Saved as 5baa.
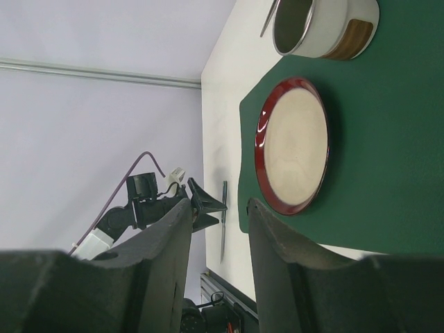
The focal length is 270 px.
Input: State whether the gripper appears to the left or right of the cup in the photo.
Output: Left.
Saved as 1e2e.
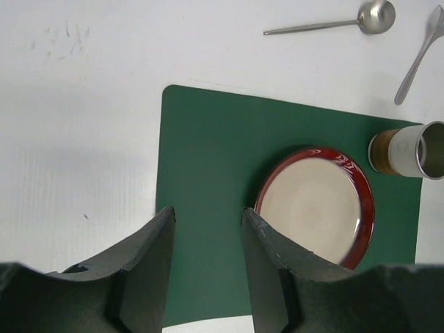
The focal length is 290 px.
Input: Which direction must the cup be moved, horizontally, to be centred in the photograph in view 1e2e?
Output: Left.
